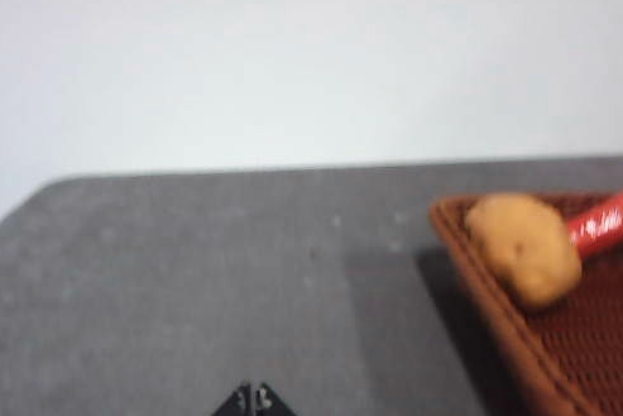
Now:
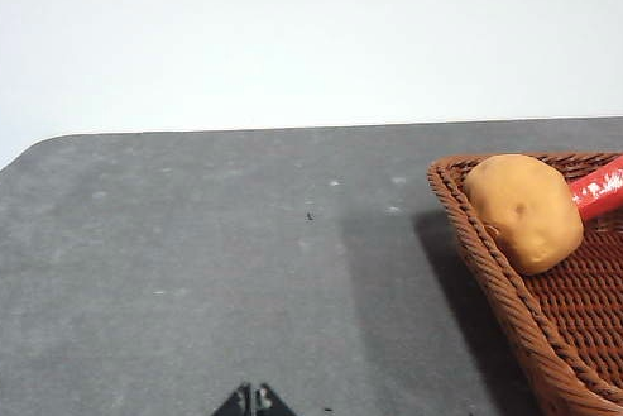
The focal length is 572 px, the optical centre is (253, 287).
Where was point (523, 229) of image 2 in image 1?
[523, 267]
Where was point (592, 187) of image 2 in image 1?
[589, 227]
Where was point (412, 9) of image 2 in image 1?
[410, 56]
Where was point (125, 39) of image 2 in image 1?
[134, 86]
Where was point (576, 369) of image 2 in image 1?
[578, 404]
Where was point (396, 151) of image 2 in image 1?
[397, 190]
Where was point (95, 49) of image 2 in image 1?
[105, 95]
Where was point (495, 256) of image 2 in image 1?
[496, 293]
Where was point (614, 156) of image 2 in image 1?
[611, 195]
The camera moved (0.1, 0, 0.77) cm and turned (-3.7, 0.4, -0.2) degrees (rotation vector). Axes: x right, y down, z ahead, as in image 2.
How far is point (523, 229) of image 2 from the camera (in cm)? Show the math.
In image 1: (523, 267)
Lens distortion: small
Corrected for the turn = (523, 267) rotated by (3.7, -0.4, 0.2) degrees = (519, 231)
Disparity in x = 519 - 523 = -4 px, too small to triangulate
Depth ≈ 35.7 cm
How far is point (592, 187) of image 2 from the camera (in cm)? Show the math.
In image 1: (589, 227)
Lens distortion: small
Corrected for the turn = (589, 227) rotated by (3.7, -0.4, 0.2) degrees = (587, 191)
Disparity in x = 587 - 592 = -5 px, too small to triangulate
Depth ≈ 40.1 cm
